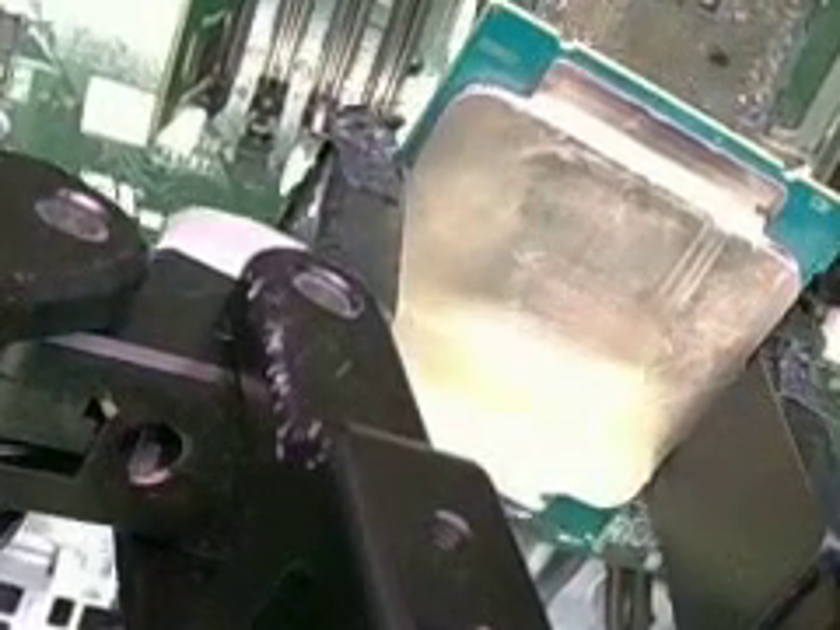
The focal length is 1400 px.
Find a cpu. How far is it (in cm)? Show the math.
Position in the image: (586, 271)
Opposite edges: (406, 187), (731, 374)
Apparent span = √((731 - 406)² + (374 - 187)²) = 375 px
Actual span ≈ 4.1 cm
Depth = focal length × actual span / apparent span = 1400 × 4.1 / 375 = 15.3 cm
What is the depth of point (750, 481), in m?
0.142
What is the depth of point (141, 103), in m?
0.273
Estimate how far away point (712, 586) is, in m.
0.140
